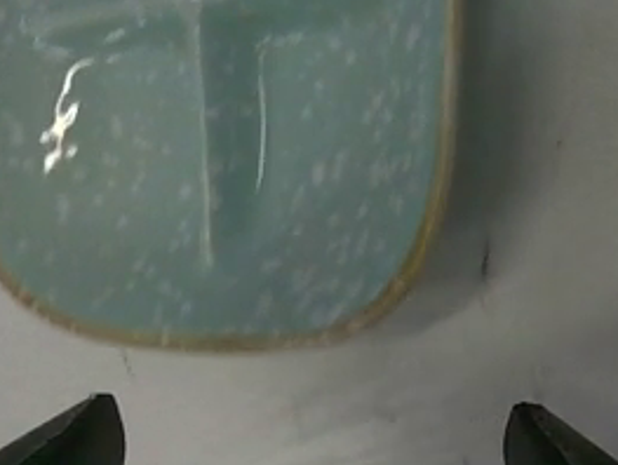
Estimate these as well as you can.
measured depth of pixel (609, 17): 15.2 centimetres.
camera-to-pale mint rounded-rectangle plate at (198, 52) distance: 19.5 centimetres.
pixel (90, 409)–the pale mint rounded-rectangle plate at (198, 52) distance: 8.7 centimetres.
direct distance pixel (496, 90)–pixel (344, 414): 7.3 centimetres.
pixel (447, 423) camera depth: 17.5 centimetres.
